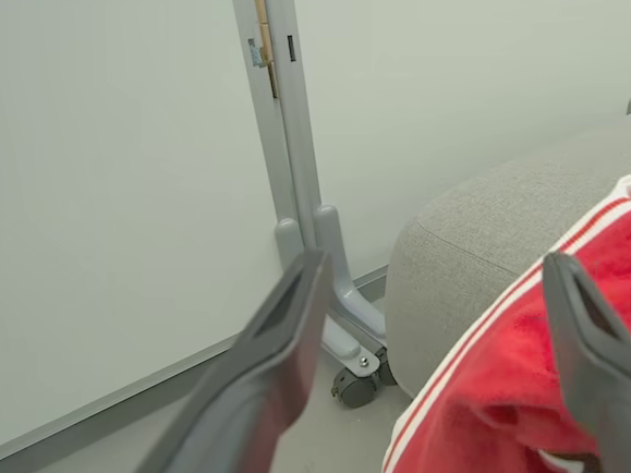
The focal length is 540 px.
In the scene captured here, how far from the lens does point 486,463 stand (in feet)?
0.346

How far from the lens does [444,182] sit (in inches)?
38.37

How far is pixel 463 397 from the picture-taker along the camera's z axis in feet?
0.341

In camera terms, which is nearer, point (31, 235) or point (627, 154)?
point (627, 154)

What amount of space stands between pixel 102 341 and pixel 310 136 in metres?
0.394

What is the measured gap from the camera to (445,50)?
0.876 m

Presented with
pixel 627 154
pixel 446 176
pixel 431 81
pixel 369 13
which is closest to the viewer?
pixel 627 154

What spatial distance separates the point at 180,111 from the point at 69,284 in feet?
0.824

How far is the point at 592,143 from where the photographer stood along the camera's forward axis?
635 mm

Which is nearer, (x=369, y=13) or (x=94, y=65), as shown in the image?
(x=94, y=65)

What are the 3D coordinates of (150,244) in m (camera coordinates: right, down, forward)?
(-0.209, 0.010, 0.744)

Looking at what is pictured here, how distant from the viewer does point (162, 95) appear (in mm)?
689

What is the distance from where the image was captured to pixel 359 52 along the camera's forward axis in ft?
2.618

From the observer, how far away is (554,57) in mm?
1023

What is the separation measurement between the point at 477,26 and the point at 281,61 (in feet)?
1.239

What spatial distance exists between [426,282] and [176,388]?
1.684ft

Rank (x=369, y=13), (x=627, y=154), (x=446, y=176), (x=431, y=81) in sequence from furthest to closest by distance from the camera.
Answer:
(x=446, y=176)
(x=431, y=81)
(x=369, y=13)
(x=627, y=154)

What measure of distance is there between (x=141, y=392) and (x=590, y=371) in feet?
2.680

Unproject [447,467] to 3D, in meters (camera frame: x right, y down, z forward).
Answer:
(0.028, 0.049, 0.109)

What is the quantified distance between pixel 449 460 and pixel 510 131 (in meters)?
1.020

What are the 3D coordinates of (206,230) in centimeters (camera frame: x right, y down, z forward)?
(-14.6, -0.9, 77.6)

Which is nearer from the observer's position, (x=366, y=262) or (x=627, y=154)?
(x=627, y=154)

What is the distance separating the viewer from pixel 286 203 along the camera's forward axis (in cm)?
82.8
